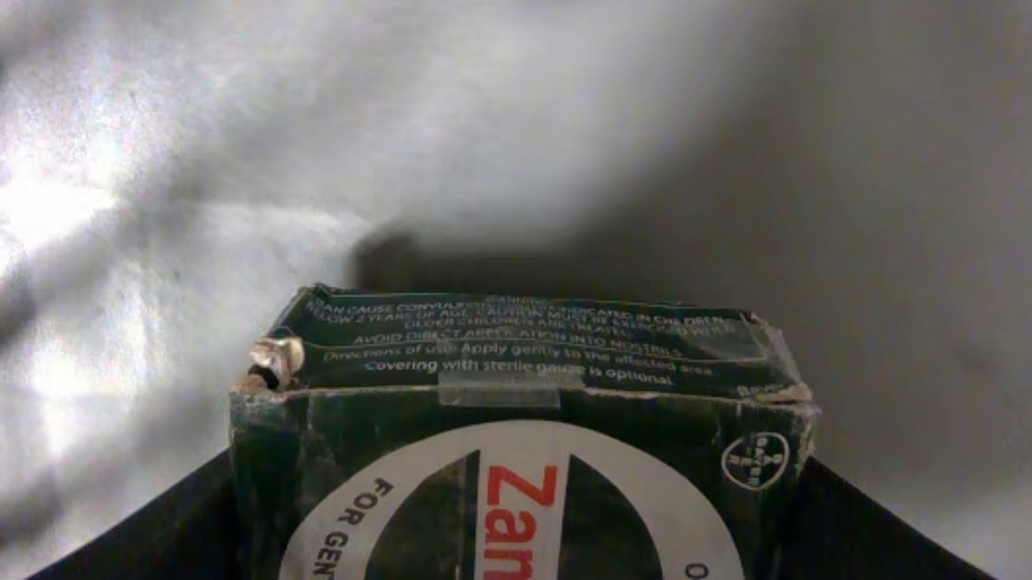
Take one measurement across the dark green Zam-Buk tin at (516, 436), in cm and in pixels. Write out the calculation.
Physical span ≈ 6.1 cm
Edge pixels: (232, 436), (810, 436)
Span in pixels = 810 - 232 = 578 px
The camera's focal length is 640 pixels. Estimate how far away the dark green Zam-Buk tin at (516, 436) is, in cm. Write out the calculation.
Distance from the camera = focal length × physical span / span in pixels = 640 × 6.1 / 578 = 6.8 cm
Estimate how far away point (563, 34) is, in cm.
9.3
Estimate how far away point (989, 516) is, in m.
0.13
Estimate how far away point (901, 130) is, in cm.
10.3
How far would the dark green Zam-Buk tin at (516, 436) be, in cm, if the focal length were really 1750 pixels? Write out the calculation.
Distance from the camera = focal length × physical span / span in pixels = 1750 × 6.1 / 578 = 18.5 cm
